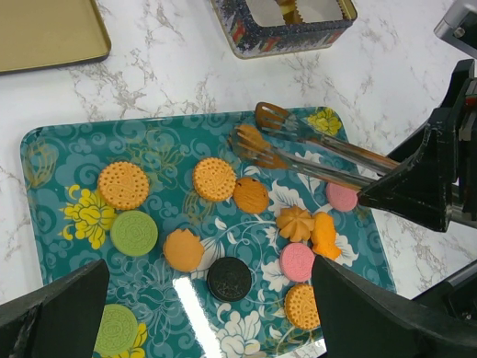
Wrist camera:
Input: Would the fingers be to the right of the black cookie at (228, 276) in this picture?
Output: nope
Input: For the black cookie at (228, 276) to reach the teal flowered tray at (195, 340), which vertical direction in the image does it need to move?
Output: down
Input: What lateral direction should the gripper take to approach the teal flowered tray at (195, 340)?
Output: left
